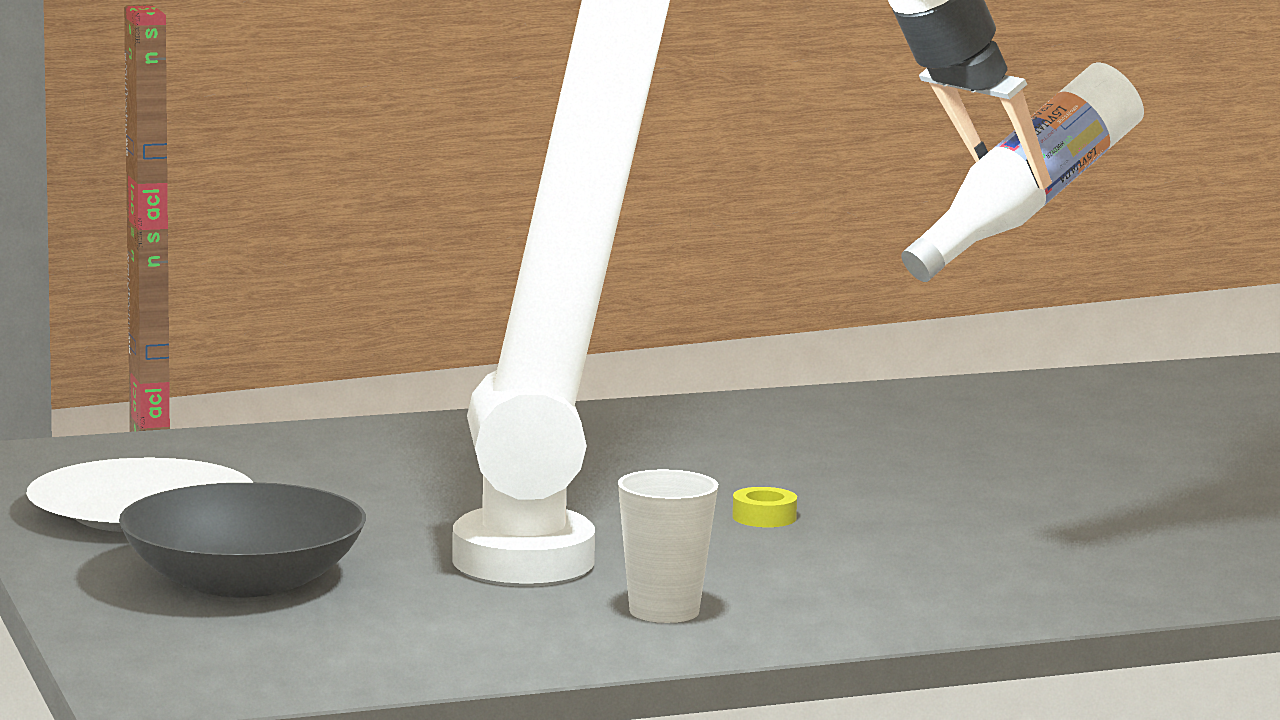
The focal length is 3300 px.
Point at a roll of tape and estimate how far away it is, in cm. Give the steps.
Pixel: (764, 507)
Edges: (733, 507), (796, 507)
Apparent size = 796 - 733 = 63 px
Actual size ≈ 5.2 cm
Depth = focal length * actual size / apparent size = 3300 * 5.2 / 63 = 272.4 cm
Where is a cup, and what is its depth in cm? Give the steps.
Pixel: (666, 541)
Edges: (668, 470), (668, 622)
Apparent size = 622 - 470 = 152 px
Actual size ≈ 11.9 cm
Depth = focal length * actual size / apparent size = 3300 * 11.9 / 152 = 258.4 cm
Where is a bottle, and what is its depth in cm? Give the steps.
Pixel: (1008, 173)
Edges: (909, 271), (1129, 81)
Apparent size = sqrt((1129 - 909)^2 + (271 - 81)^2) = 291 px
Actual size ≈ 23.8 cm
Depth = focal length * actual size / apparent size = 3300 * 23.8 / 291 = 269.9 cm
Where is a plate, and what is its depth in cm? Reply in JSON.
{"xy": [119, 486], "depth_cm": 277.4}
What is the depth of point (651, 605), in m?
2.487
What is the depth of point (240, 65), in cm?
635.4
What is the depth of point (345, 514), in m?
2.596
